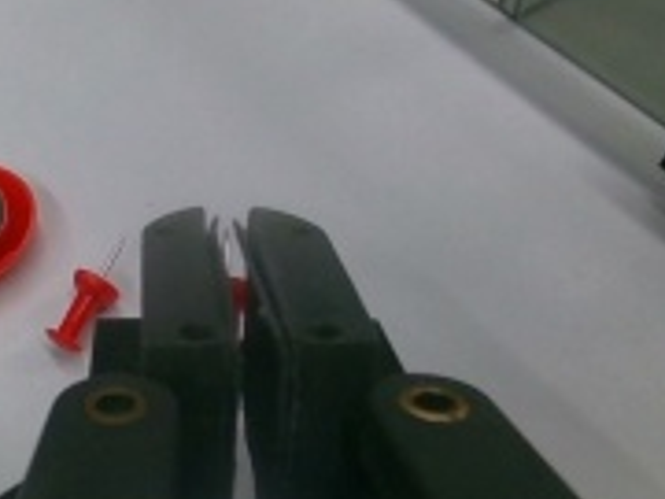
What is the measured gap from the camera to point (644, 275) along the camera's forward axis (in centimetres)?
14.9

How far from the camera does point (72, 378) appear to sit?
133 mm

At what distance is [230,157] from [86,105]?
0.116 ft

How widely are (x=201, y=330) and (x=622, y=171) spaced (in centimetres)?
10.9

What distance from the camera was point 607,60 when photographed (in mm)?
166

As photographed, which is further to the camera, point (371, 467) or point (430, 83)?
point (430, 83)

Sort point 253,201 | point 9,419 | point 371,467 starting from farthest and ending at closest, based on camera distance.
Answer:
point 253,201 → point 9,419 → point 371,467

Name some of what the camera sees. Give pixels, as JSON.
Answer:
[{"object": "small red push pin", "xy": [234, 290]}]

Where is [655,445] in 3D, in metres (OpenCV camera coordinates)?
(0.047, 0.029, 0.134)

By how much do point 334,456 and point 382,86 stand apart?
10.9 cm

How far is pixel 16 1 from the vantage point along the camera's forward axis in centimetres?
18.5

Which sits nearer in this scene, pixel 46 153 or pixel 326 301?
pixel 326 301

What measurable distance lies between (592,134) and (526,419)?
0.198 feet

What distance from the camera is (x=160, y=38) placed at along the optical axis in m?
0.178

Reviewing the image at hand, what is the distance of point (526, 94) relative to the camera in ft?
0.561

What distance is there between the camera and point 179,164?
15.9 centimetres

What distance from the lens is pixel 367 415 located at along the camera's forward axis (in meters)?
0.070

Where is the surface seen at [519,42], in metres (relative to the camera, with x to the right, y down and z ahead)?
(0.038, -0.043, 0.179)
